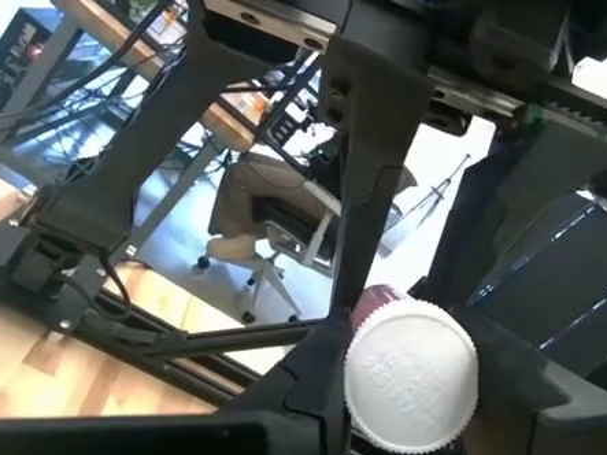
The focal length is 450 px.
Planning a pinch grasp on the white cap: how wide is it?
2.3 centimetres
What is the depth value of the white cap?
7.4 centimetres
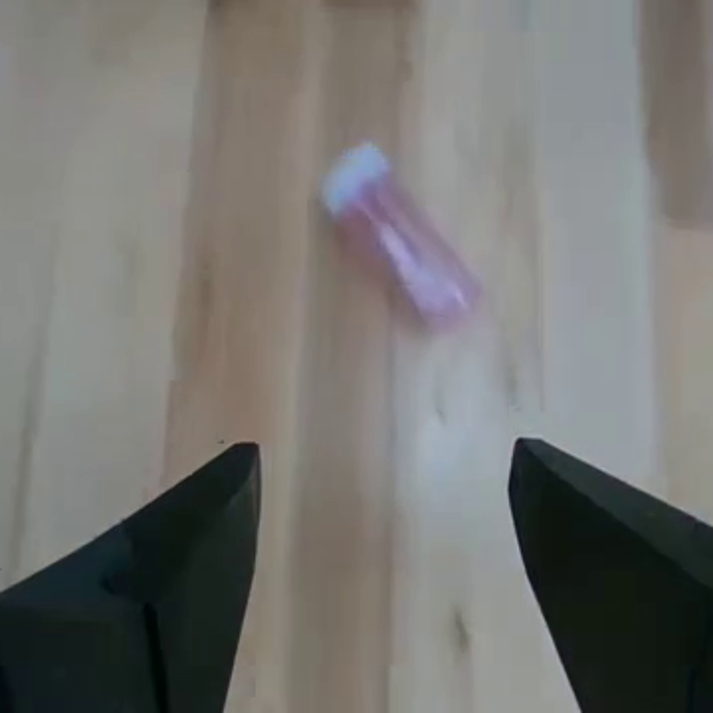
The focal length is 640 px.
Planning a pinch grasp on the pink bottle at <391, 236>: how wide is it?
2.5 centimetres
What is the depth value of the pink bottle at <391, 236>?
23.2 centimetres
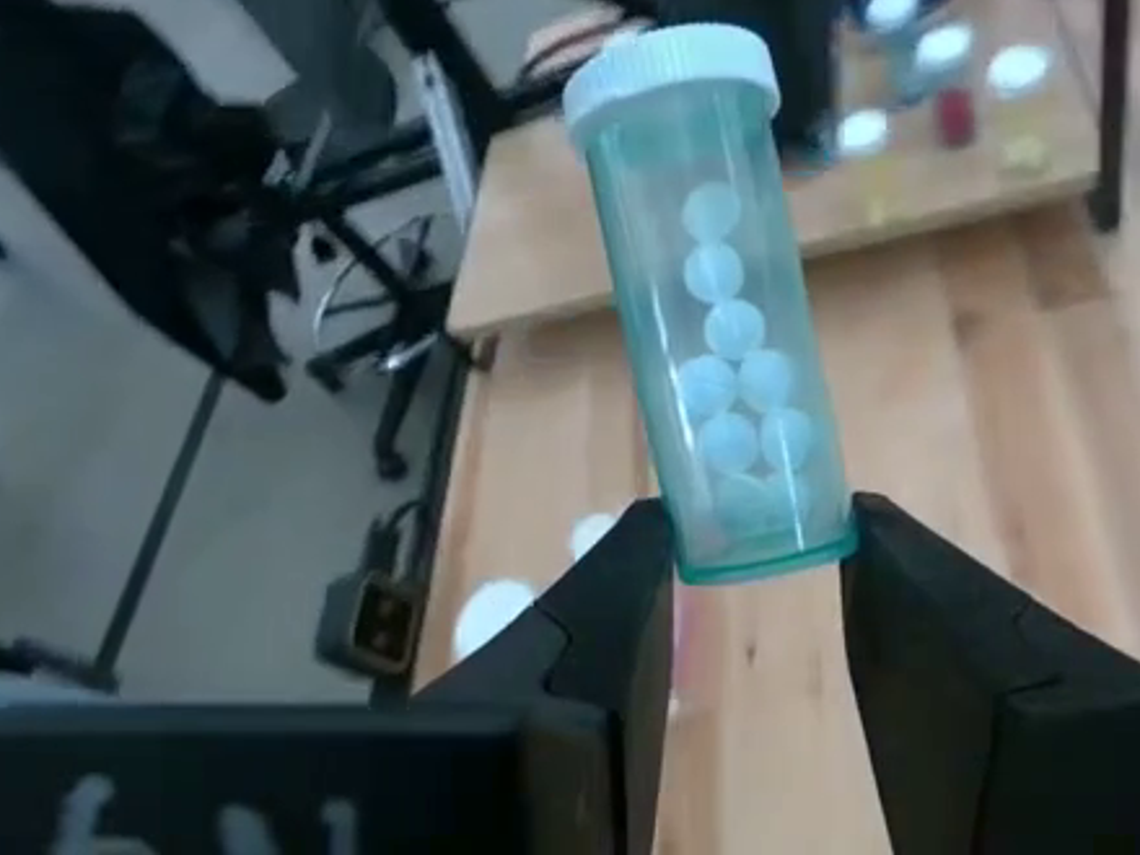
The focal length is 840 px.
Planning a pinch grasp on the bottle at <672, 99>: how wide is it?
2.2 centimetres
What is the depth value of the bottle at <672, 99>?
9.6 centimetres
